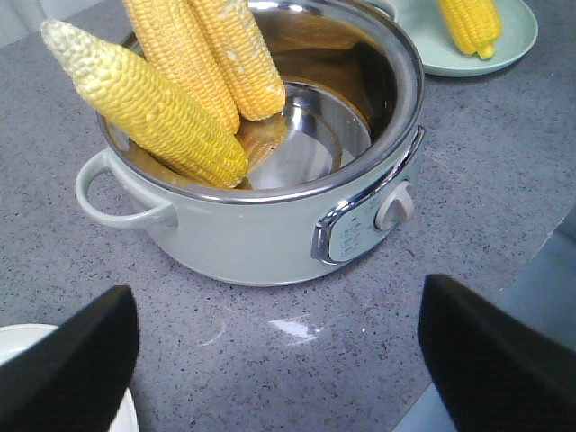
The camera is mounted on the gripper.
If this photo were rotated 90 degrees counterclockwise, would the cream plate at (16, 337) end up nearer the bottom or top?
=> bottom
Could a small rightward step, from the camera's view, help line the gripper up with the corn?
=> no
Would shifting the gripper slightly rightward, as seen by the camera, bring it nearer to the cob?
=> no
